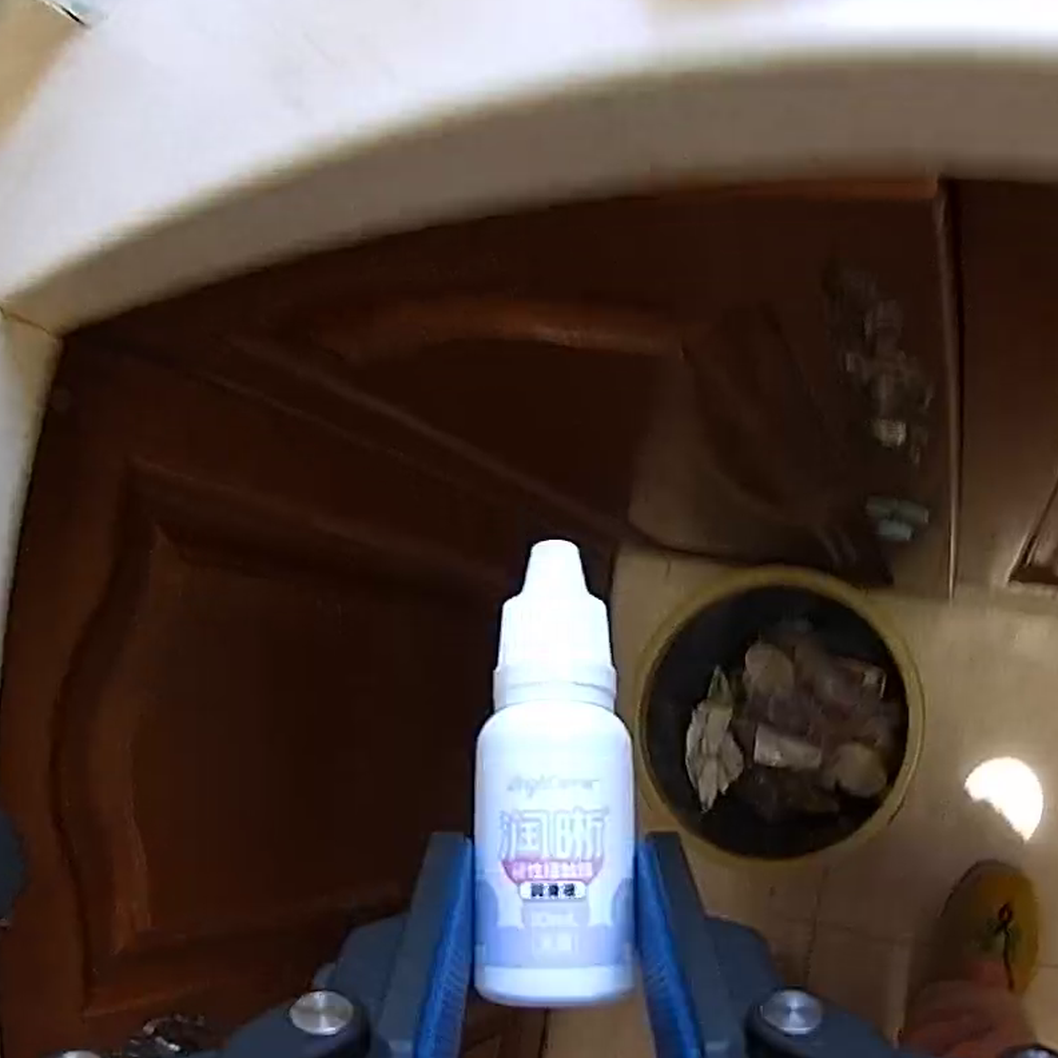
How wide is the small white dropper bottle, so I know how far to open the claw?
1. 103 mm 2. 24 mm 3. 50 mm 4. 212 mm
Answer:
2
Estimate how far from the lens the small white dropper bottle is.
1. 206 mm 2. 117 mm
Answer:
2
What's the straight distance from the small white dropper bottle at column 553, row 791 over to the round trash bin at column 776, row 719?
1. 1461 mm 2. 437 mm 3. 653 mm 4. 977 mm
Answer:
3
